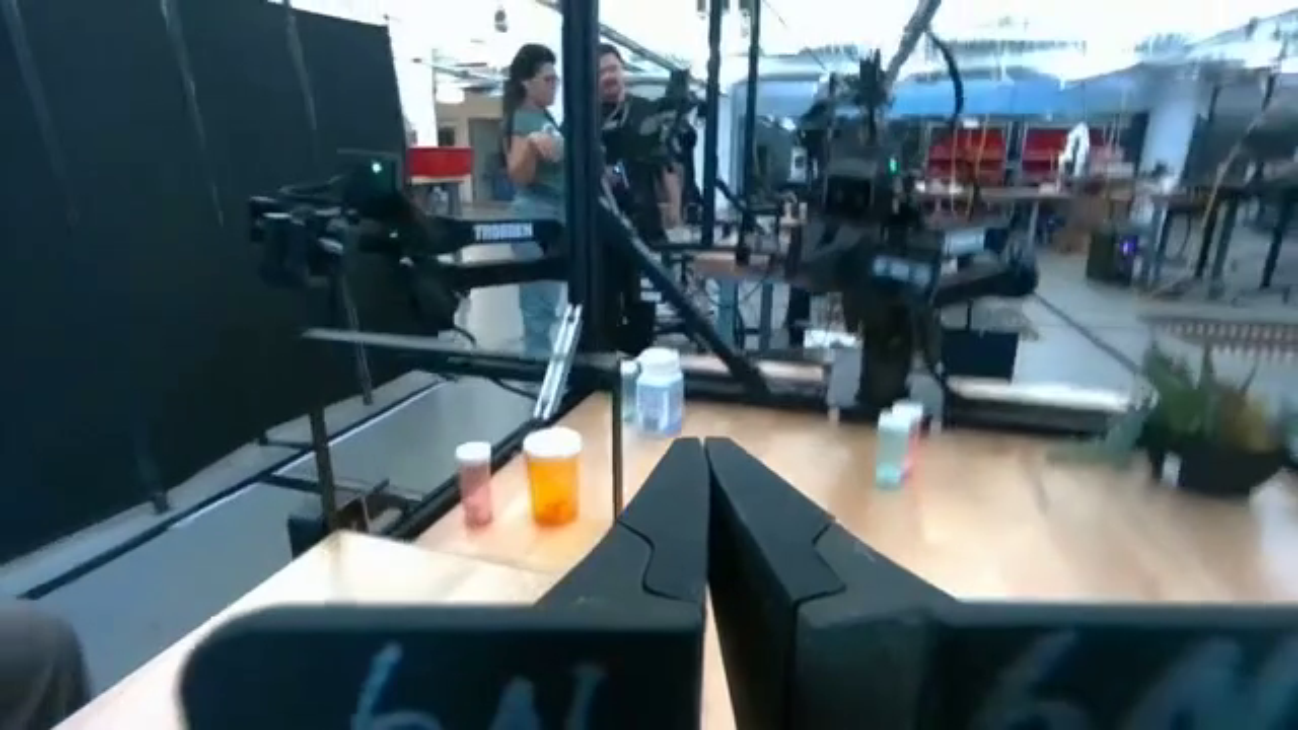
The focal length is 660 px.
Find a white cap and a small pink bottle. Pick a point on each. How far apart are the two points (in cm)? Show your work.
White cap: pixel (552, 443), depth ≈ 51.9 cm
Small pink bottle: pixel (471, 453), depth ≈ 52.4 cm
Gap in the image plane ≈ 6.6 cm
Depth gap = 52.4 - 51.9 = 0.5 cm
Distance = sqrt(gap in the image plane^2 + depth gap^2) = sqrt(6.6^2 + 0.5^2) = 6.6 cm
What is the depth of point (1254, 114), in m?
3.600
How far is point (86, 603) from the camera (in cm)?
186.0
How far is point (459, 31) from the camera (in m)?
3.006
